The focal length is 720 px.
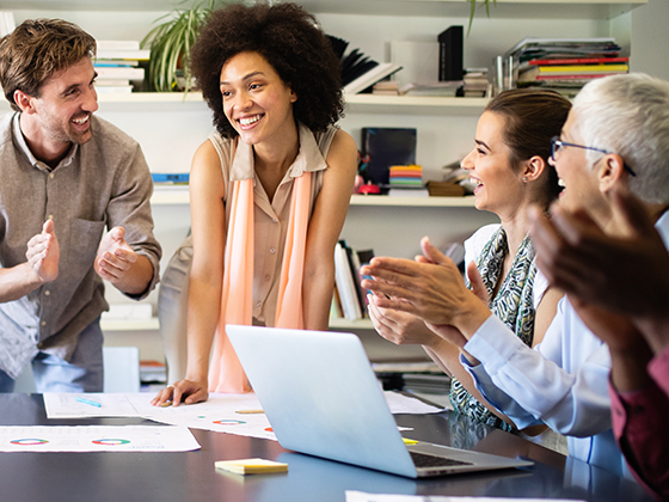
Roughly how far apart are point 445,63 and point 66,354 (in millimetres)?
1946

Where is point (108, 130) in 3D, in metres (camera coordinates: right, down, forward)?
(-0.67, -0.35, 2.07)

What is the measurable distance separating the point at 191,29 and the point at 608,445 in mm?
2212

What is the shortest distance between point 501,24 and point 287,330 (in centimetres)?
264

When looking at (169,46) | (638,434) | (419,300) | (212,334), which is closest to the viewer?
(638,434)

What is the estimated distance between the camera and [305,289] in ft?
6.56

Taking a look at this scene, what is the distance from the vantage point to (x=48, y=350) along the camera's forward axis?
203 centimetres

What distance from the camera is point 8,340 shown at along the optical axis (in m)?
2.03

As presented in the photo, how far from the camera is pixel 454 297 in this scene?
1.12 meters

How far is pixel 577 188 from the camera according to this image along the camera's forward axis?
3.99 ft

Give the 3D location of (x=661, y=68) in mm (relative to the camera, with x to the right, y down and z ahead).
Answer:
(1442, -807, 3260)

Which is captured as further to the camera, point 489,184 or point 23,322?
point 23,322

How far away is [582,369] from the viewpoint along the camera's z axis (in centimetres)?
112

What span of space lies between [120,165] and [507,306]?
3.84ft

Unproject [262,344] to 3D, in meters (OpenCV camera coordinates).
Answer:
(-0.10, 0.14, 1.04)

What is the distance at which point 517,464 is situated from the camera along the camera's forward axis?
1017mm

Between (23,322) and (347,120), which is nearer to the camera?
(23,322)

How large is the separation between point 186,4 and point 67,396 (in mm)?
1920

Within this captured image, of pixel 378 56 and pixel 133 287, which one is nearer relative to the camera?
pixel 133 287

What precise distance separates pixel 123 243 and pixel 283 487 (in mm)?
1035

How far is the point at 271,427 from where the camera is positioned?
1194 millimetres

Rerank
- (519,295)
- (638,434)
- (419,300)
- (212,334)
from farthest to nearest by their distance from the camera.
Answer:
(212,334), (519,295), (419,300), (638,434)

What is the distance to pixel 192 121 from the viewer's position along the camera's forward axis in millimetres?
3096
